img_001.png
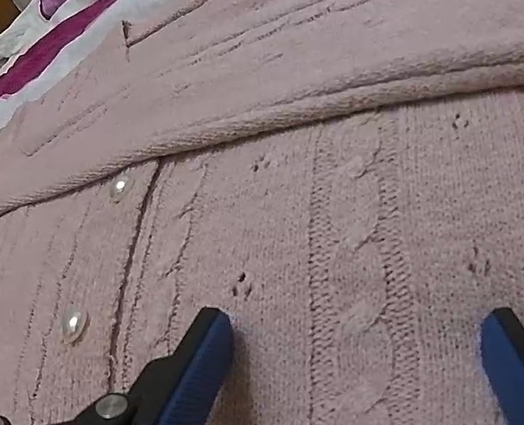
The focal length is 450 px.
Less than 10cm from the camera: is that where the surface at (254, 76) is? no
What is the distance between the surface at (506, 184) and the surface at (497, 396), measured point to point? 6cm
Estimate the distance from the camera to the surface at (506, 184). 11cm
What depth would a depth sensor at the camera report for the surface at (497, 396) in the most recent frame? 8cm
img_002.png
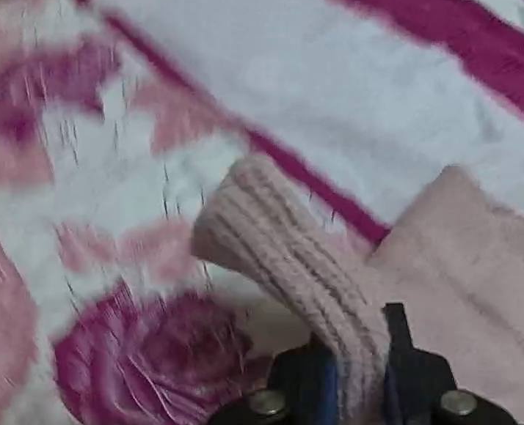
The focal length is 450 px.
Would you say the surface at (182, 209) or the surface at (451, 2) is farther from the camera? the surface at (451, 2)
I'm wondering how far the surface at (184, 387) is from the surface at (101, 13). 31cm
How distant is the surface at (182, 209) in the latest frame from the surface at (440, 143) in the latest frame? 16cm
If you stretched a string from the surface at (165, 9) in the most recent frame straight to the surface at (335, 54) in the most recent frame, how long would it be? 15cm
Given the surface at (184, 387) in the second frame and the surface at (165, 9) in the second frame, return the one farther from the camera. the surface at (165, 9) in the second frame
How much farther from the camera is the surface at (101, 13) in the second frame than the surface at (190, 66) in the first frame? 10cm
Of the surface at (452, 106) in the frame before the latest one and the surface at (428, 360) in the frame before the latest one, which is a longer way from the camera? the surface at (452, 106) in the frame before the latest one
